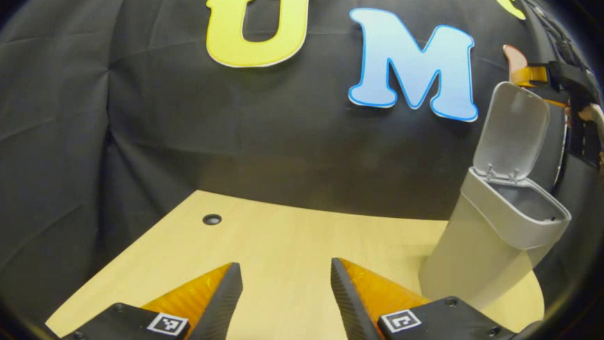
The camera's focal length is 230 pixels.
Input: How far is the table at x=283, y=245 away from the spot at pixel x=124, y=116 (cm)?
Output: 77.1cm
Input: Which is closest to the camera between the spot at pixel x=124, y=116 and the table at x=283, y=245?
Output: The table at x=283, y=245
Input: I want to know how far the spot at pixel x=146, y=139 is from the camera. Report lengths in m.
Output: 0.649m
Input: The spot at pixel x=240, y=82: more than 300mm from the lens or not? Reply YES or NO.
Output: YES
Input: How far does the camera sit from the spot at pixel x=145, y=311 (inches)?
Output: 2.3in
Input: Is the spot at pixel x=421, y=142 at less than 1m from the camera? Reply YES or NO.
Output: YES
